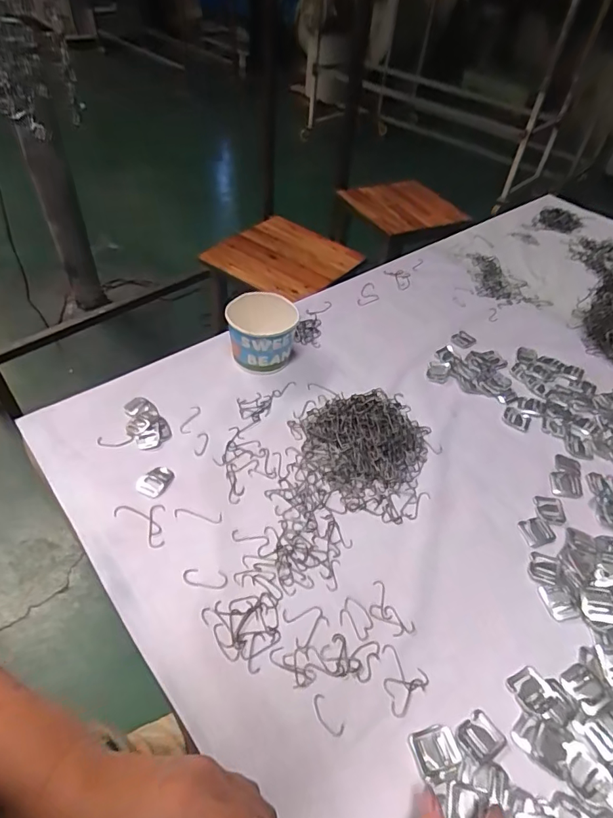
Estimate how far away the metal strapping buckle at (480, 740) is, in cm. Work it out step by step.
Endpoints: (463, 721), (496, 757)
Real span ≈ 3.9 cm
Span in pixels = √((496 - 463)² + (757 - 721)²) = 49 px
Focal length ≈ 480 px
Depth = focal length × real span / span in pixels = 480 × 3.9 / 49 = 38.2 cm
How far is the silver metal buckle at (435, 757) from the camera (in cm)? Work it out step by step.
Endpoints: (422, 730), (441, 781)
Real span ≈ 4.3 cm
Span in pixels = √((441 - 422)² + (781 - 730)²) = 54 px
Depth = focal length × real span / span in pixels = 480 × 4.3 / 54 = 38.2 cm
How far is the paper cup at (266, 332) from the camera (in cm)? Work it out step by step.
Endpoints: (261, 292), (261, 373)
Real span ≈ 11.0 cm
Span in pixels = 373 - 292 = 81 px
Depth = focal length × real span / span in pixels = 480 × 11.0 / 81 = 65.2 cm
